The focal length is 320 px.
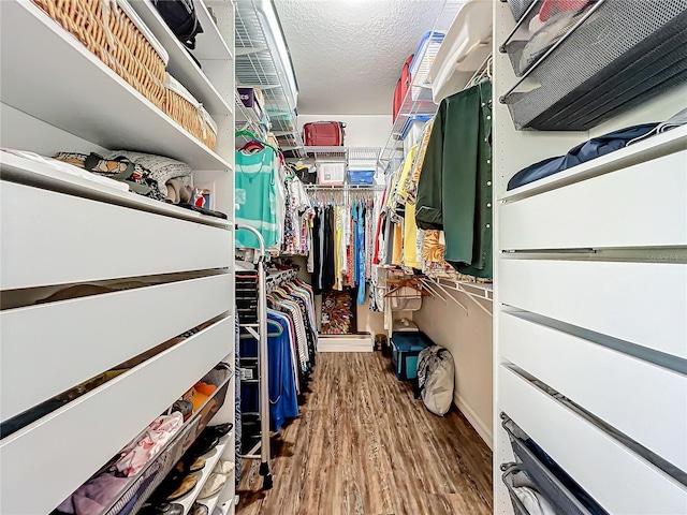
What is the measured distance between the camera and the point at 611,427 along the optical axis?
72cm

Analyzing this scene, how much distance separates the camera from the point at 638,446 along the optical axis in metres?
0.63

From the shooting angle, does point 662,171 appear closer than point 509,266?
Yes

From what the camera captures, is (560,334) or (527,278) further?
(527,278)

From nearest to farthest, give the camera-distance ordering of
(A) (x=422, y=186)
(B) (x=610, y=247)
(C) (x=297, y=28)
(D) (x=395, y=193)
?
(B) (x=610, y=247), (A) (x=422, y=186), (D) (x=395, y=193), (C) (x=297, y=28)

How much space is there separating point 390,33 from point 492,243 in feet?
6.38

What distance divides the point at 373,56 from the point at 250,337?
2.32 m

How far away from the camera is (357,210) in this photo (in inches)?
142

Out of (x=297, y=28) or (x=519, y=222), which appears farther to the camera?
(x=297, y=28)

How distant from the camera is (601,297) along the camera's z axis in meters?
0.66

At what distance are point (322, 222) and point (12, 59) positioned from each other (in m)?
3.01

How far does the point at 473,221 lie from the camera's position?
116 cm

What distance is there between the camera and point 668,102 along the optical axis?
0.82 metres

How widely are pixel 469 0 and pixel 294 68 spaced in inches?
77.7

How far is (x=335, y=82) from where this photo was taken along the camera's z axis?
3.00 m

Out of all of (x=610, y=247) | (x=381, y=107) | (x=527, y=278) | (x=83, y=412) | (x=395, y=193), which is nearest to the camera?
(x=83, y=412)

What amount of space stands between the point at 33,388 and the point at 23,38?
0.55 m

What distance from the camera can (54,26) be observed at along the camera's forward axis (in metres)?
0.51

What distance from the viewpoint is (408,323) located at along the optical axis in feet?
11.8

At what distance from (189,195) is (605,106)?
135 centimetres

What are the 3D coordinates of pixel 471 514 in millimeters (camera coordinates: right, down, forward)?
(563, 1129, 1420)

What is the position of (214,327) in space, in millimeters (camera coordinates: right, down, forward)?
(-441, 240, 1103)

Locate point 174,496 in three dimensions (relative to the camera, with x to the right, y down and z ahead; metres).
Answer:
(-0.48, 0.68, 0.92)
